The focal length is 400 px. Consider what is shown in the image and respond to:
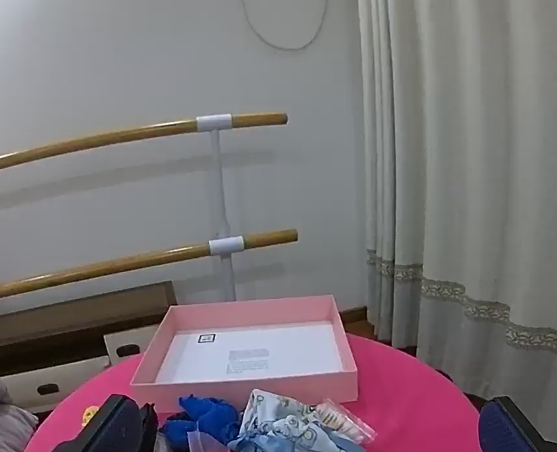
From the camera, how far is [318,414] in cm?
40.5

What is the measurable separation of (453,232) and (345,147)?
2.488ft

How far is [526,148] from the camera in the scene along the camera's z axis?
3.208 feet

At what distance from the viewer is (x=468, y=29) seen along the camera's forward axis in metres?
1.072

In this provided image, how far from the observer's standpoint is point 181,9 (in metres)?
1.538

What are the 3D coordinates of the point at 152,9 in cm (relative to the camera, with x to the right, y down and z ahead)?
(-54.9, -95.0, 149.5)

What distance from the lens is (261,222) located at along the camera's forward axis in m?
1.882

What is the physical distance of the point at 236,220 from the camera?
1.840 metres

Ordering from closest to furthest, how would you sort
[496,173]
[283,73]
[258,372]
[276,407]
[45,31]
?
[276,407]
[258,372]
[496,173]
[45,31]
[283,73]

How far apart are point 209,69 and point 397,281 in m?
1.223

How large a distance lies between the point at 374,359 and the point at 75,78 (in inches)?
62.17

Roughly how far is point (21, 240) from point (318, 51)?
158.9 cm

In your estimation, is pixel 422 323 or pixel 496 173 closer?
pixel 496 173

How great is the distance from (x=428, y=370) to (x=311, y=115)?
1526mm

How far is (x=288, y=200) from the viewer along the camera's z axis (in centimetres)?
190.4

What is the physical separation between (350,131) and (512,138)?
3.122 feet

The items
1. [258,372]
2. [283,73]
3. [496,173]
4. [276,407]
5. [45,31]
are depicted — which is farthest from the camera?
[283,73]

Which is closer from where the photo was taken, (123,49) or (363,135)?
(123,49)

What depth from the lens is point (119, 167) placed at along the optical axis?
1.604 metres

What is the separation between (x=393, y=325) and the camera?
5.729 ft

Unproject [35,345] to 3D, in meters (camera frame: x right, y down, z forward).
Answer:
(-0.960, 0.423, 1.311)

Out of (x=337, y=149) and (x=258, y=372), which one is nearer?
(x=258, y=372)

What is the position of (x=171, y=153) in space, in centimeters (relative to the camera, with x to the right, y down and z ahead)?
(-45.6, -31.7, 166.6)
